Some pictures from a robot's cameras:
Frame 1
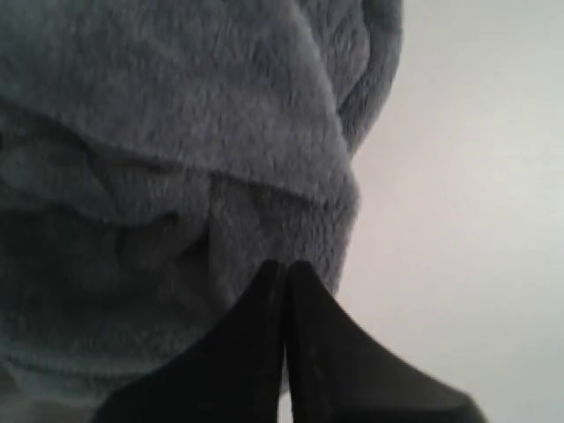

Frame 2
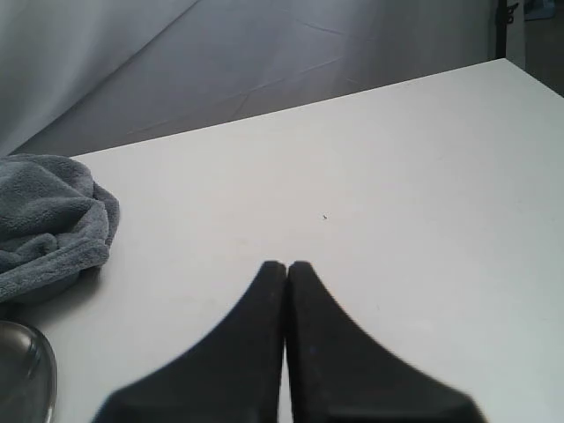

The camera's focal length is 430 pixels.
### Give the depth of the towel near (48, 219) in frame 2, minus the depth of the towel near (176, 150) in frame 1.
0.319 m

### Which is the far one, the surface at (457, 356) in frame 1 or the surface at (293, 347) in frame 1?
the surface at (457, 356) in frame 1

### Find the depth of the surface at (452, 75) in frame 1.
around 0.188 m

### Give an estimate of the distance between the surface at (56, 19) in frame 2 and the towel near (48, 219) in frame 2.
around 0.741 m

